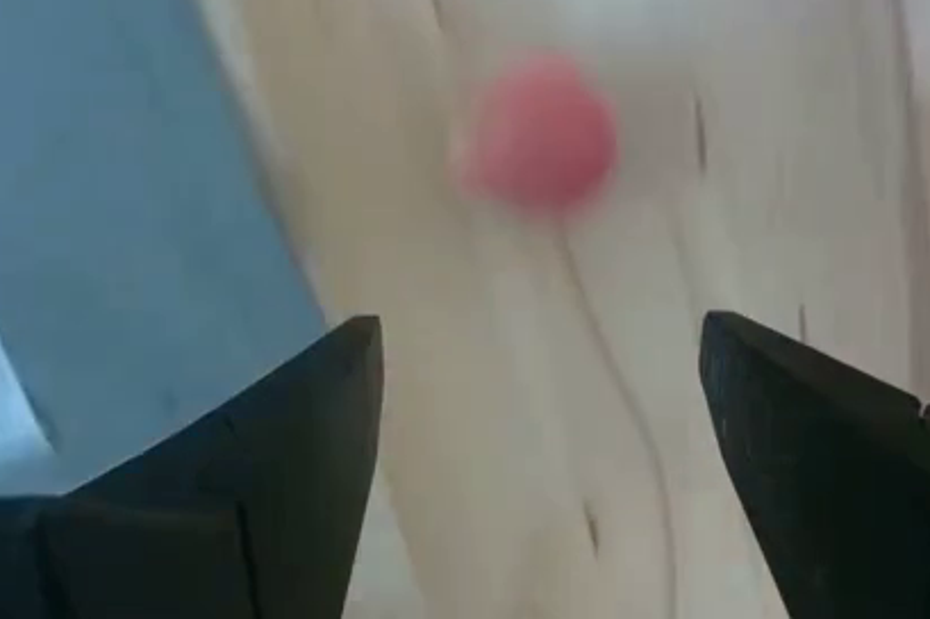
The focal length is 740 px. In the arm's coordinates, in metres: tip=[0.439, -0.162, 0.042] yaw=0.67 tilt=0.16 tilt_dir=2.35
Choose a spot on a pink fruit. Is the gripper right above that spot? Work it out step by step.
Pink fruit: pixel (542, 135)
Going straight down, the gripper lands at: (526, 251)
Gap right in the picture ~ 0.003 m
Gap up in the picture ~ 0.025 m
Picture right, in the arm's axes = (cos(yaw), sin(yaw)) = (cos(0.67), sin(0.67)) = (0.784, 0.621)
Picture up, in the arm's axes = (-sin(yaw), cos(yaw)) = (-0.621, 0.784)
Move = gap right * picture right + gap up * picture up = 0.003 * (0.784, 0.621) + 0.025 * (-0.621, 0.784) = (-0.013, 0.021) m
Goal = tip + move = (0.439, -0.162) + (-0.013, 0.021) = (0.426, -0.141) m
Distance to move = sqrt((-0.013)**2 + 0.021**2) = 0.025 m
Lined up (within 0.02 m)? 0.025 >= 0.02, so no
